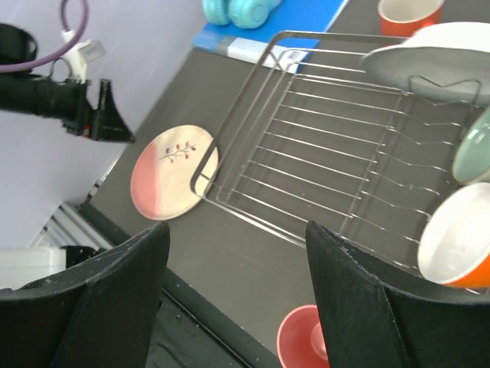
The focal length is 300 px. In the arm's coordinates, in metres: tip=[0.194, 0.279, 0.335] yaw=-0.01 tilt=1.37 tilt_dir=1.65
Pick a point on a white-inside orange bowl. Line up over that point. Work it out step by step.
White-inside orange bowl: at (458, 239)
Where the gripper would land: (331, 300)
Offset right in the image ≈ 0.154 m
Offset up in the image ≈ 0.050 m
Image right, in the arm's axes = (cos(yaw), sin(yaw)) = (cos(-0.01), sin(-0.01)) = (1.000, -0.010)
Image up, in the arm's axes = (-sin(yaw), cos(yaw)) = (0.010, 1.000)
Move = offset right × image right + offset up × image up = 0.154 × (1.000, -0.010) + 0.050 × (0.010, 1.000) = (0.154, 0.048) m
Target = tip + move = (0.194, 0.279) + (0.154, 0.048) = (0.348, 0.327) m
Length of the move = √(0.154² + 0.048²) = 0.161 m
Lined up to begin with (within 0.02 m)? 0.161 ≥ 0.02, so no
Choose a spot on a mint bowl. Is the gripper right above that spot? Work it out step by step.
Mint bowl: at (475, 149)
Where the gripper would land: (331, 300)
Offset right in the image ≈ 0.202 m
Offset up in the image ≈ 0.158 m
Image right, in the arm's axes = (cos(yaw), sin(yaw)) = (cos(-0.01), sin(-0.01)) = (1.000, -0.010)
Image up, in the arm's axes = (-sin(yaw), cos(yaw)) = (0.010, 1.000)
Move = offset right × image right + offset up × image up = 0.202 × (1.000, -0.010) + 0.158 × (0.010, 1.000) = (0.204, 0.156) m
Target = tip + move = (0.194, 0.279) + (0.204, 0.156) = (0.398, 0.435) m
Length of the move = √(0.204² + 0.156²) = 0.257 m
Lined up (within 0.02 m)? 0.257 ≥ 0.02, so no
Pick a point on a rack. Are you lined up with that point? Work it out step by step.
Rack: at (321, 157)
Where the gripper would land: (331, 300)
Offset right in the image ≈ 0.014 m (as if seen from straight overhead; perspective puts the point's pixel left of the landing spot)
Offset up in the image ≈ 0.223 m
Image right, in the arm's axes = (cos(yaw), sin(yaw)) = (cos(-0.01), sin(-0.01)) = (1.000, -0.010)
Image up, in the arm's axes = (-sin(yaw), cos(yaw)) = (0.010, 1.000)
Move = offset right × image right + offset up × image up = 0.014 × (1.000, -0.010) + 0.223 × (0.010, 1.000) = (0.016, 0.223) m
Target = tip + move = (0.194, 0.279) + (0.016, 0.223) = (0.210, 0.502) m
Length of the move = √(0.016² + 0.223²) = 0.224 m
Lined up (within 0.02 m)? 0.224 ≥ 0.02, so no
